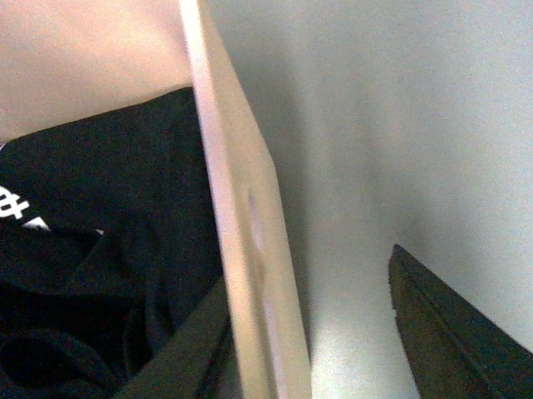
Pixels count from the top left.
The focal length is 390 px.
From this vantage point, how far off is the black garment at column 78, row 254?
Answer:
About 9.8 inches.
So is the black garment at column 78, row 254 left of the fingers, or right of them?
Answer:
Left.
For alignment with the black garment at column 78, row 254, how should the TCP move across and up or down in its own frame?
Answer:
Left by 5.5 inches, down by 4.0 inches.
